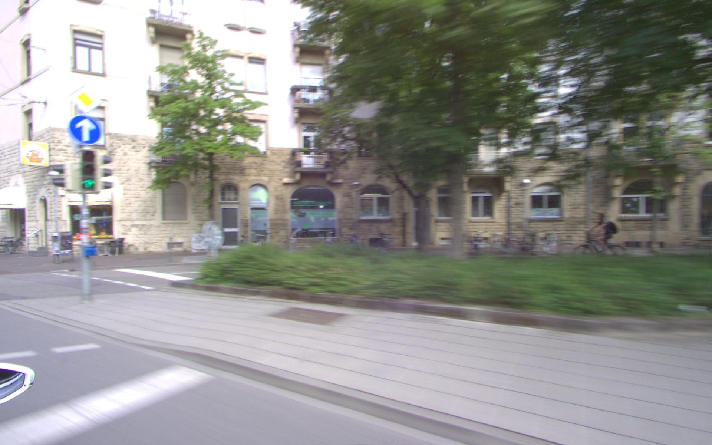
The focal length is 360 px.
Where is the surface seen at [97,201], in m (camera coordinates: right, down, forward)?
(-12.23, -1.27, 17.18)

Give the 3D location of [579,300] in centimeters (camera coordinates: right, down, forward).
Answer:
(285, 88, 465)

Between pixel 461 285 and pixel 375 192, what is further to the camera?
pixel 375 192

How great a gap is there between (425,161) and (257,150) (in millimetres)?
10692

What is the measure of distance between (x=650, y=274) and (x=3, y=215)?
95.8 feet

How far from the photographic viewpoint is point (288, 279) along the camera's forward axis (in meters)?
7.26

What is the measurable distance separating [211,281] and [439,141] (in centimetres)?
587

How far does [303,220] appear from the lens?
2168 centimetres

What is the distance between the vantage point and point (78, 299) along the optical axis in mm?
7920

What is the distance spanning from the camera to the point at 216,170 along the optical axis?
17094 mm

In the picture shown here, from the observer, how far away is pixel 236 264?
8.04 meters

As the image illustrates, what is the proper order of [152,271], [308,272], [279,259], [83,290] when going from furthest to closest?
[152,271], [83,290], [279,259], [308,272]

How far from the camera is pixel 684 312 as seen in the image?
4.57m

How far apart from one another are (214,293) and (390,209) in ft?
51.8

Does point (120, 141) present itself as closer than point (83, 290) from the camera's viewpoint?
No

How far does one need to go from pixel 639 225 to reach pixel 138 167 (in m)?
27.2

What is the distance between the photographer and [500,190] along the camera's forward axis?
22.3m

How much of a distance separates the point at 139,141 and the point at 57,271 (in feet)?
27.6

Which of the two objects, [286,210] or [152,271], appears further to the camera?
[286,210]

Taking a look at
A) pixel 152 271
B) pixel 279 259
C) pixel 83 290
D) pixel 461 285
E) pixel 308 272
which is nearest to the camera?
pixel 461 285

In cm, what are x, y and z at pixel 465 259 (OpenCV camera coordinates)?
(237, 64, 791)

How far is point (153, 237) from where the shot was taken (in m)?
19.1

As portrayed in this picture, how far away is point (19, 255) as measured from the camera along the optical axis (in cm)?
1741
